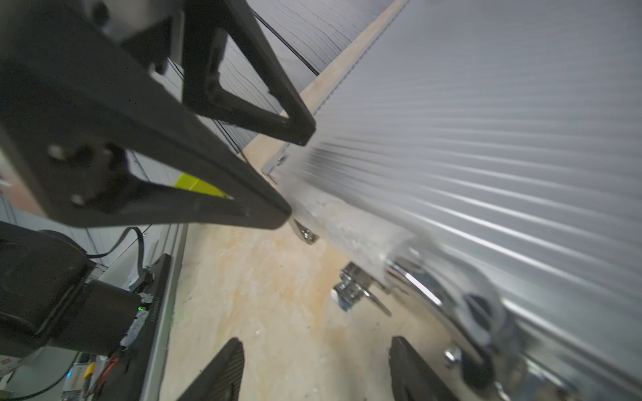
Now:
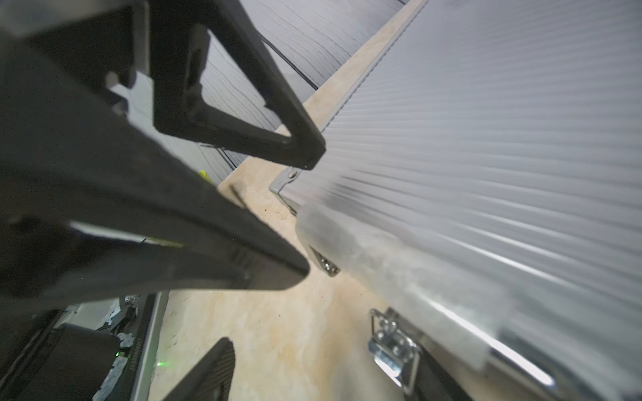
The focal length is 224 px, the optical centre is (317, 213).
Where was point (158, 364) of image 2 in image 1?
[176, 315]
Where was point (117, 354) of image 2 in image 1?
[139, 308]
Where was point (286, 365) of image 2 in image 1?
[287, 301]
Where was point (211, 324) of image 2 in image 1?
[221, 280]
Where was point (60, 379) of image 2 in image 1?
[93, 325]
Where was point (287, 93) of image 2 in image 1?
moved
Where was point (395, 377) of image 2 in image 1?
moved
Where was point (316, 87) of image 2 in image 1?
[317, 73]
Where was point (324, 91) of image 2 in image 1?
[324, 76]
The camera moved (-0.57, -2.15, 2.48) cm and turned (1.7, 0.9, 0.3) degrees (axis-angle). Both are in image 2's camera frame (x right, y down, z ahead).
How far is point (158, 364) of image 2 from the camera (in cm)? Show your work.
Same point in image 1: (176, 315)
Lens distortion: small, but non-square pixels can throw off triangulation
Estimated depth ≈ 20.9 cm
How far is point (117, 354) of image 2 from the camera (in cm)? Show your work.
Same point in image 1: (139, 308)
Lens distortion: small, but non-square pixels can throw off triangulation
Estimated depth ≈ 22.9 cm
